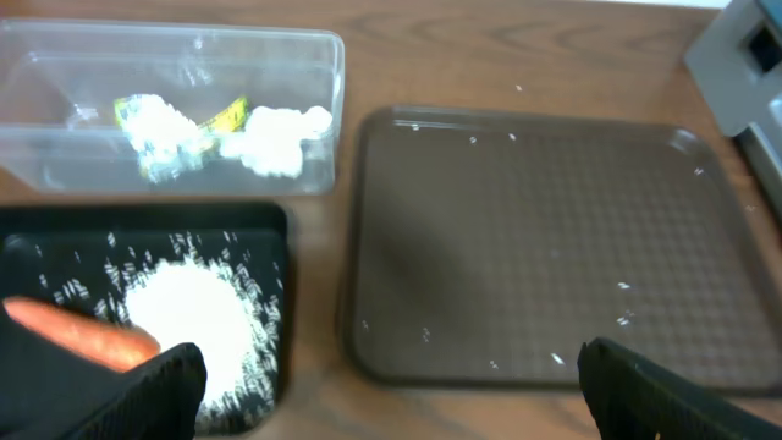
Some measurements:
> What's the range from the camera to the carrot near (x=106, y=344)? In centimetres, please.
30.2 cm
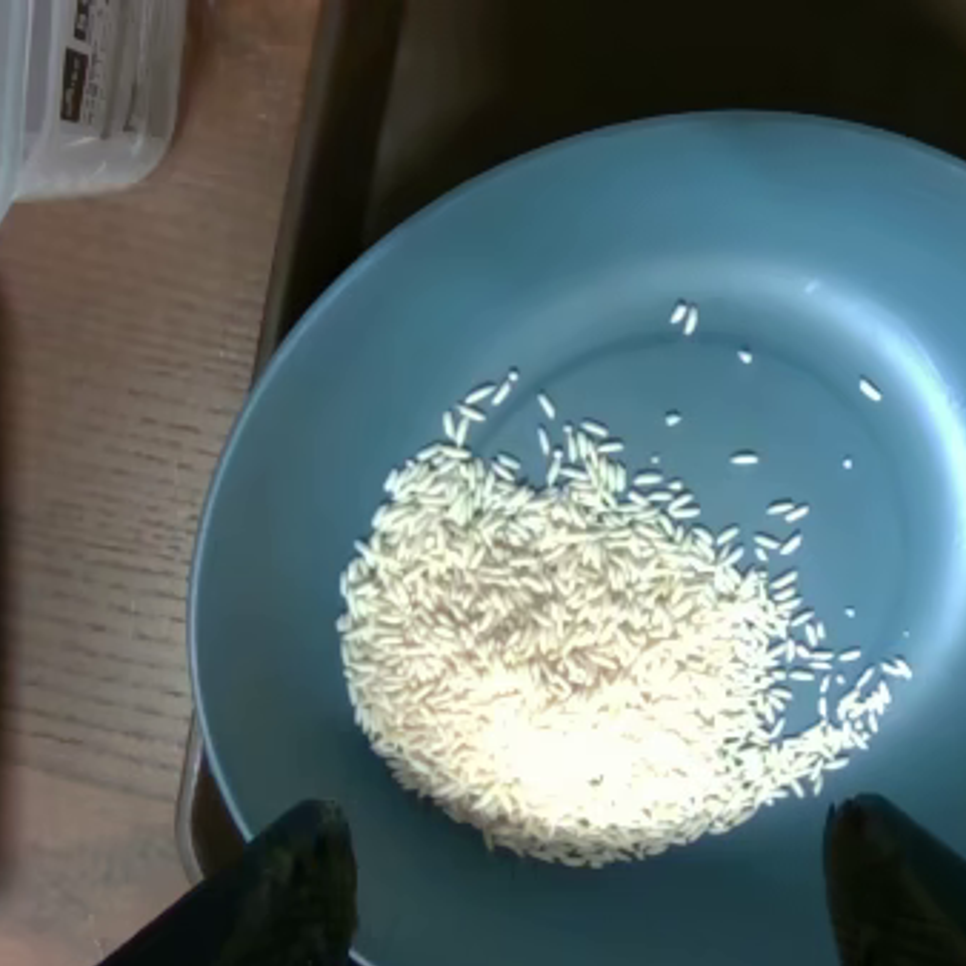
> What's the range from the camera to the light-blue bowl near (x=861, y=261)? In centimetres, please.
19.0 cm
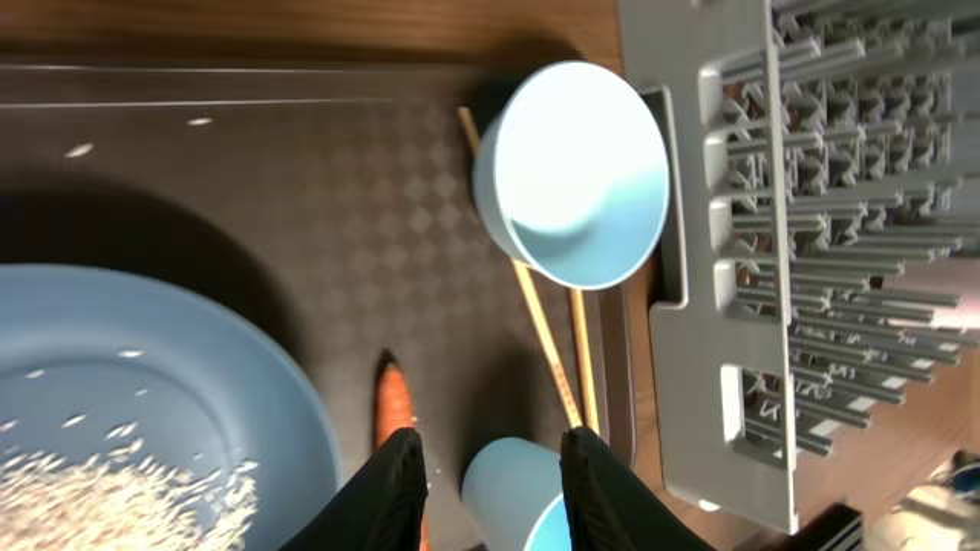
> What's the range from the camera to the light-blue bowl near (x=570, y=170)? In centimetres, please.
31.2 cm
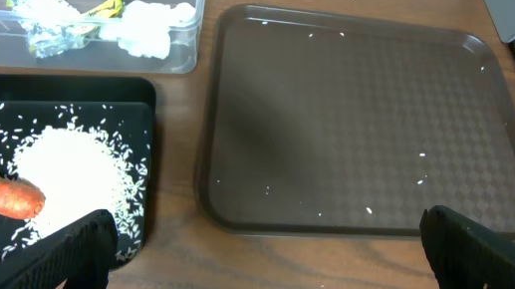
> What's the range from the camera to the carrot near (x=3, y=195)? In centimetres, please.
29.0 cm
